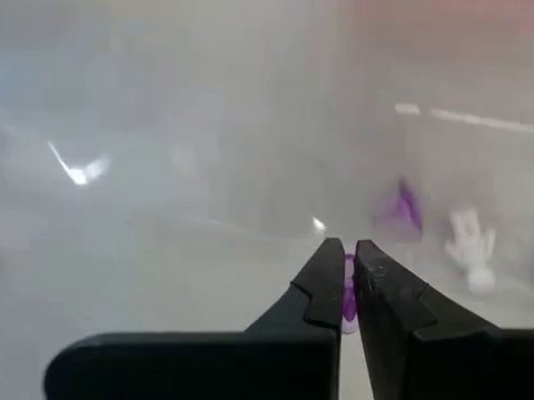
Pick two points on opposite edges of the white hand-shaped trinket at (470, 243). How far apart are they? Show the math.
Physical size ~ 3.8 cm
Endpoints: (470, 209), (470, 291)
Size in pixels = 291 - 209 = 82 px
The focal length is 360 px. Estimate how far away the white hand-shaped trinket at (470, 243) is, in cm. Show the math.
Distance = focal length * physical size / size in pixels = 360 * 3.8 / 82 = 16.7 cm
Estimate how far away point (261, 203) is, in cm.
17.1
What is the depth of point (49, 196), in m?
0.18
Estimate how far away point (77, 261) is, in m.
0.19
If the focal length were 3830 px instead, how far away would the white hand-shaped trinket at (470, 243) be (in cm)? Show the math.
Distance = focal length * physical size / size in pixels = 3830 * 3.8 / 82 = 177.5 cm
